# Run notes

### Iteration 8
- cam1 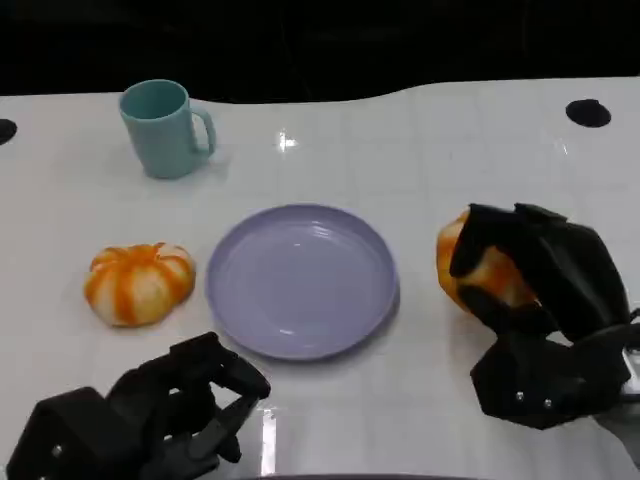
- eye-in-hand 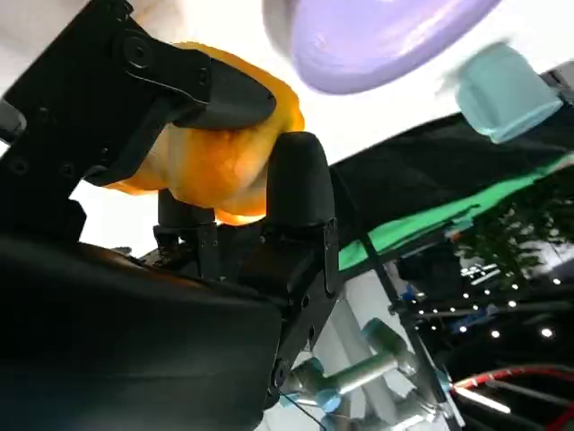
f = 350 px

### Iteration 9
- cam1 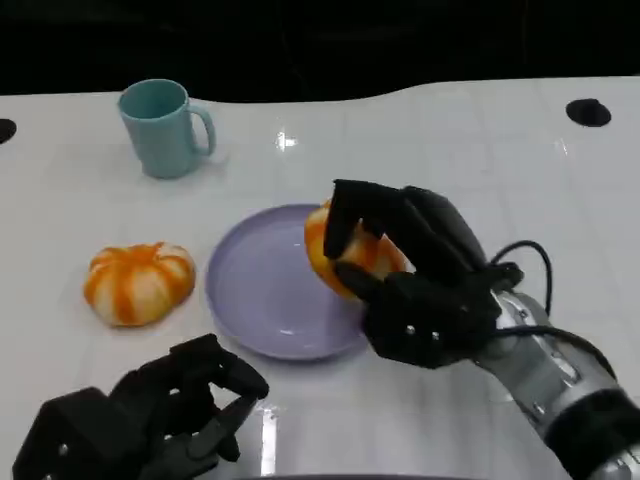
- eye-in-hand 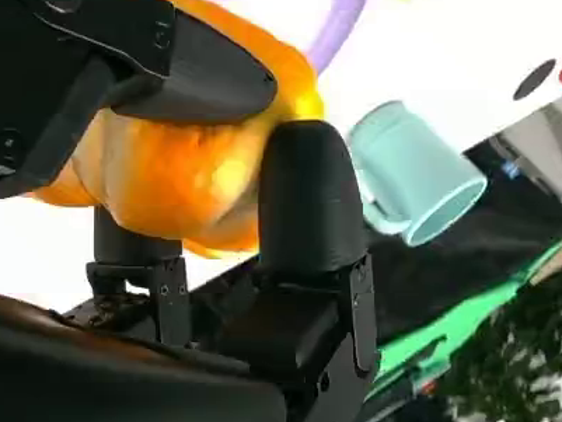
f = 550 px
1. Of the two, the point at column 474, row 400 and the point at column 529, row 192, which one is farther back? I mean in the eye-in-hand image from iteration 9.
The point at column 474, row 400
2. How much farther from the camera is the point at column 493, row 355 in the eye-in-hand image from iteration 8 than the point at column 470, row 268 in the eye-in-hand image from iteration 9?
3.703 m
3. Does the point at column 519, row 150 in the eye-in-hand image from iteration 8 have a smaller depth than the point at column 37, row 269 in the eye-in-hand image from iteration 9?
No
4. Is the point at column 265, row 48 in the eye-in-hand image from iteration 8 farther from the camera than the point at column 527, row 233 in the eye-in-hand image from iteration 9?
No
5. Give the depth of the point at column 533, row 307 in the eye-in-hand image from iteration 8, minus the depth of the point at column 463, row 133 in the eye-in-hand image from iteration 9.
3.877 m
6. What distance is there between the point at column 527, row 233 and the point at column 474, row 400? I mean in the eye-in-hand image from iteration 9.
3.622 m
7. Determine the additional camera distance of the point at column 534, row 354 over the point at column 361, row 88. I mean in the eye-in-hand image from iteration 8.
3.993 m
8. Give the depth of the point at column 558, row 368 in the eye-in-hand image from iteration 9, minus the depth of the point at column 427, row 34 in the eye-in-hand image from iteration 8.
3.720 m
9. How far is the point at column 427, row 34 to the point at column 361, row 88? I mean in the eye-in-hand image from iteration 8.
0.069 m
